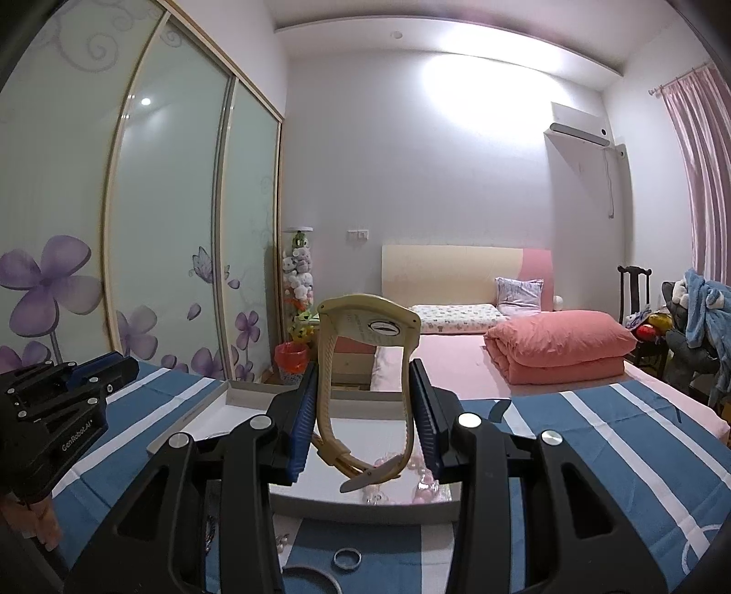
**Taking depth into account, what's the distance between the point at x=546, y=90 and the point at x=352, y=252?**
2.63 m

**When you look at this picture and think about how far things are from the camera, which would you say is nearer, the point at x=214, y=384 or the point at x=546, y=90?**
The point at x=214, y=384

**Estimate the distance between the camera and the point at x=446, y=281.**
2.10 m

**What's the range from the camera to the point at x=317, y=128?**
2.13 m

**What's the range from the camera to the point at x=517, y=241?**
2.06 m

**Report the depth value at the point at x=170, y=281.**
1.09 m

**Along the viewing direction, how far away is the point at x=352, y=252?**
2.22 m

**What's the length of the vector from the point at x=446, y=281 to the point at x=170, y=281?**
1.83 m

